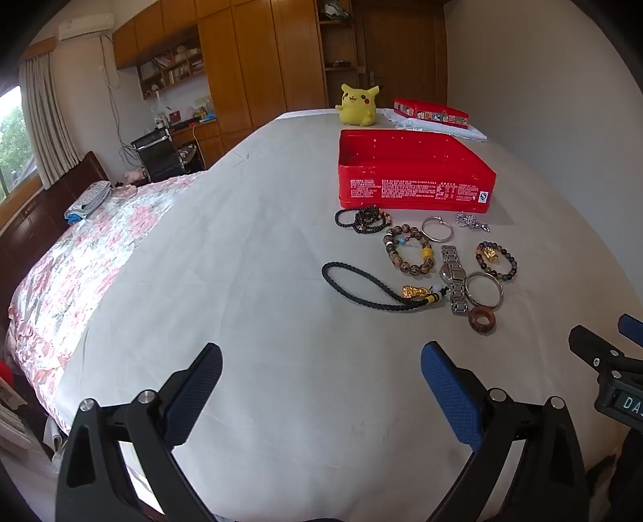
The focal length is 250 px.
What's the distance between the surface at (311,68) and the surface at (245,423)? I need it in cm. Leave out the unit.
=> 238.2
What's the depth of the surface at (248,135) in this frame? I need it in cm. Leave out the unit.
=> 209.6
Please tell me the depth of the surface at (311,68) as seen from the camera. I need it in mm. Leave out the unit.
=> 1591
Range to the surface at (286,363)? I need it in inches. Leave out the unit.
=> 7.8
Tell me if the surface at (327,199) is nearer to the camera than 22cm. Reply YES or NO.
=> NO
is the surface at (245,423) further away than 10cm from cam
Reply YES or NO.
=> YES
